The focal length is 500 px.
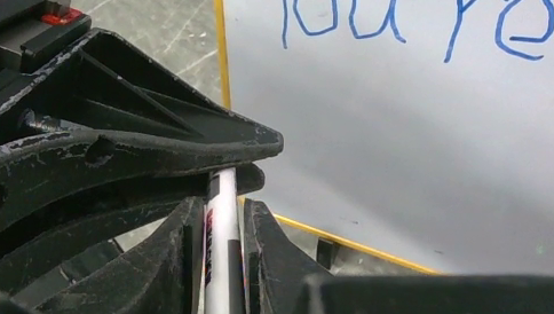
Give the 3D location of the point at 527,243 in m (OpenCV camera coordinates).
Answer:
(0.161, 0.056, 0.333)

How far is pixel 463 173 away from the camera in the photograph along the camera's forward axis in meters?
0.320

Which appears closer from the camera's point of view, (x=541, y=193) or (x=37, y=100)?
(x=37, y=100)

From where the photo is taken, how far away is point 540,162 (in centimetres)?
29.0

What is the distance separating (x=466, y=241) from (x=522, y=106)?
11.8 cm

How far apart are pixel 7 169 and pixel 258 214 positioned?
59 millimetres

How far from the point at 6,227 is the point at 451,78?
241mm

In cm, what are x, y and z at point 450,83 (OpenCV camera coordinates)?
(9.6, -4.1, 28.4)

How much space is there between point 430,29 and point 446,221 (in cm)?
14.4

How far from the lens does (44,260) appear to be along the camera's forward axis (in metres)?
0.134

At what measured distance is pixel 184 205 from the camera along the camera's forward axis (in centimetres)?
13.3

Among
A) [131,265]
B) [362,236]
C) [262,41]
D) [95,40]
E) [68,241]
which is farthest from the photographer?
[362,236]

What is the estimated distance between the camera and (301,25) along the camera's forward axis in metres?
0.302

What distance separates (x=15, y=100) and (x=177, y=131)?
58 millimetres

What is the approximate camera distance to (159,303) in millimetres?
77

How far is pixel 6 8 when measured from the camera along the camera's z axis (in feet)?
0.453

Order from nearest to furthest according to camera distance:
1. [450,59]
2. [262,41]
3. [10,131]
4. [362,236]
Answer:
1. [10,131]
2. [450,59]
3. [262,41]
4. [362,236]

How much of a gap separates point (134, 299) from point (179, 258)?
27 mm

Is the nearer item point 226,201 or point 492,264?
point 226,201

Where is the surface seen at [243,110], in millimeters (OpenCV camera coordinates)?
(-26, -35, 368)

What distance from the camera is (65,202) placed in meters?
0.135

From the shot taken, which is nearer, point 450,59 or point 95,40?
point 95,40

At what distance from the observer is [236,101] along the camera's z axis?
0.365 metres
